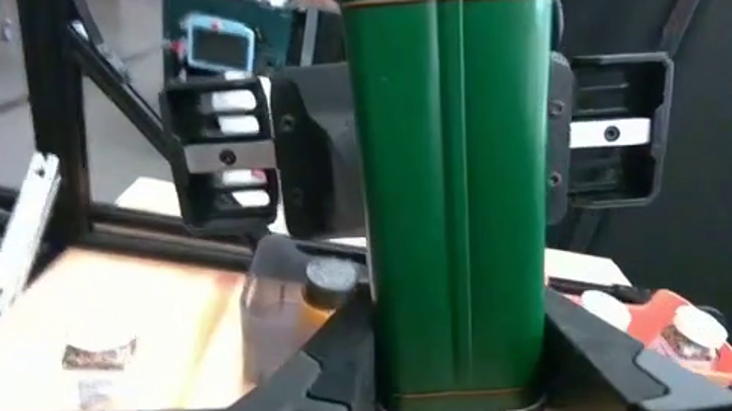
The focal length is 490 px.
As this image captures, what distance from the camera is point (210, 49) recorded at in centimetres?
239.4

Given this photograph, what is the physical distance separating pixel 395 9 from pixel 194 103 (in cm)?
13.3

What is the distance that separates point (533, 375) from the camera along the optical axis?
3.34 inches

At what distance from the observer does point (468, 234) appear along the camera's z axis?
0.079m

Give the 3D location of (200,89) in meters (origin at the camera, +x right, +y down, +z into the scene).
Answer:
(-0.057, -0.040, 0.179)

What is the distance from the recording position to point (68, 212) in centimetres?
53.8

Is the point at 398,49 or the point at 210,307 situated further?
the point at 210,307

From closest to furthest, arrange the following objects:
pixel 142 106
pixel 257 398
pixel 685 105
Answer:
pixel 257 398, pixel 142 106, pixel 685 105

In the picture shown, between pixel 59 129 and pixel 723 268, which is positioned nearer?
pixel 59 129

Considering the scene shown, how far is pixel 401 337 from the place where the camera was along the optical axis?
84 mm

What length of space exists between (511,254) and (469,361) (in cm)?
2.1

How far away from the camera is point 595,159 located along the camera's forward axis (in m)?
0.187

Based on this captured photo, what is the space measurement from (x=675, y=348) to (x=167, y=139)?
493 mm

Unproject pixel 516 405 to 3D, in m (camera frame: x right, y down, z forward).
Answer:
(0.027, 0.036, 0.086)

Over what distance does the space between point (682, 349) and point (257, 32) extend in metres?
2.379

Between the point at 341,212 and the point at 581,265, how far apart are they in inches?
27.54

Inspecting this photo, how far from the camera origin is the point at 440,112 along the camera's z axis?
0.248ft

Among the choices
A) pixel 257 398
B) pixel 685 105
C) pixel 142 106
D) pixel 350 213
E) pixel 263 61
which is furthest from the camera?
pixel 263 61

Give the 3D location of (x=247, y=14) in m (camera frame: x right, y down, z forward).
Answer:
(-0.557, -0.908, 2.418)

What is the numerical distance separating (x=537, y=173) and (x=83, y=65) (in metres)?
0.503

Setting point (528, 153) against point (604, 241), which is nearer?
point (528, 153)

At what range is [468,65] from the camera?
0.074 m

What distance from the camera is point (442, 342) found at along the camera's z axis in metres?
0.084
